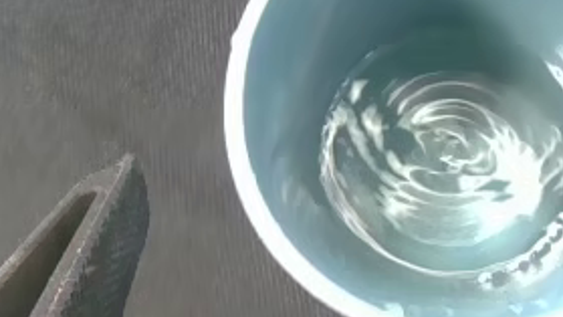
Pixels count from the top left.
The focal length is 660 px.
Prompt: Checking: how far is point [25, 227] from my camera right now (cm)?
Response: approx. 21.4 centimetres

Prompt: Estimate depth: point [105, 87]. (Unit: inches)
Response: approx. 8.4 inches

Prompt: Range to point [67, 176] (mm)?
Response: approx. 213 millimetres

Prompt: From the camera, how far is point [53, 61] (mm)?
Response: approx. 219 millimetres

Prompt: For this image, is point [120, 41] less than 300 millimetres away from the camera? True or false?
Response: true

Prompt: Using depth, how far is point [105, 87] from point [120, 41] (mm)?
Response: approx. 15 millimetres

